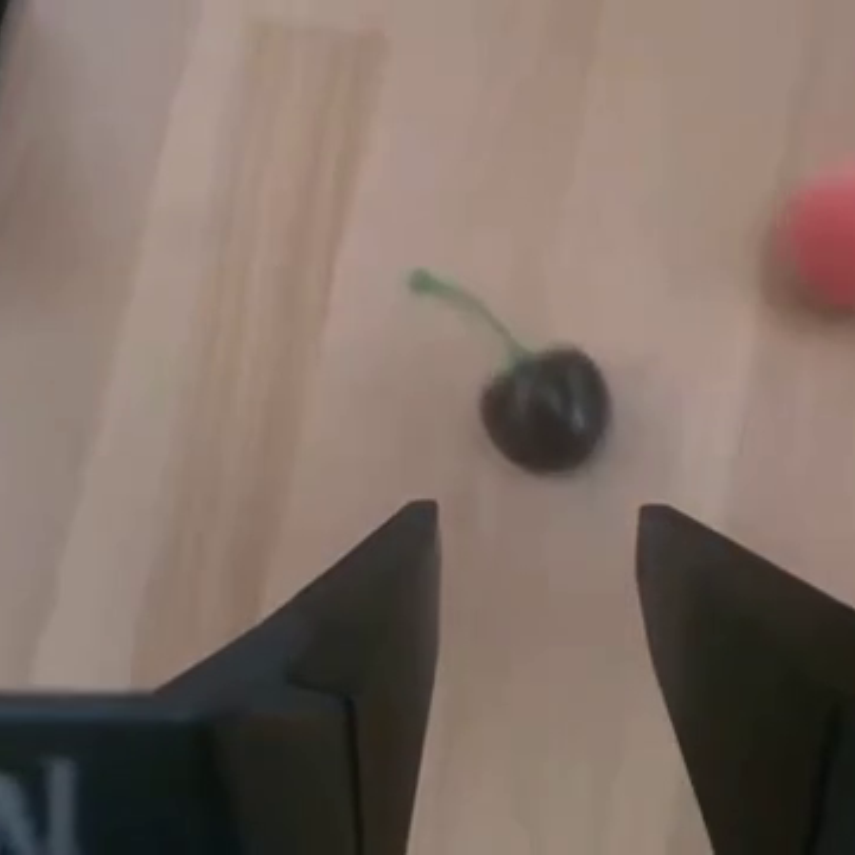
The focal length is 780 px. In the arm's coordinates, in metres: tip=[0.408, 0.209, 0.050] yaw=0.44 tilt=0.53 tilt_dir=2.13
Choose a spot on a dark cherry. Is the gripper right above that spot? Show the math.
Dark cherry: at (545, 404)
Where the gripper would land: (542, 556)
Offset right in the image: about 0.001 m
Offset up in the image: about 0.028 m
Image right, in the arm's axes = (cos(yaw), sin(yaw)) = (cos(0.44), sin(0.44)) = (0.905, 0.426)
Image up, in the arm's axes = (-sin(yaw), cos(yaw)) = (-0.426, 0.905)
Move = offset right * image right + offset up * image up = 0.001 * (0.905, 0.426) + 0.028 * (-0.426, 0.905) = (-0.011, 0.026) m
Goal = tip + move = (0.408, 0.209) + (-0.011, 0.026) = (0.397, 0.235) m
Length of the move = sqrt((-0.011)^2 + 0.026^2) = 0.028 m
Lined up (within 0.02 m)? 0.028 >= 0.02, so no
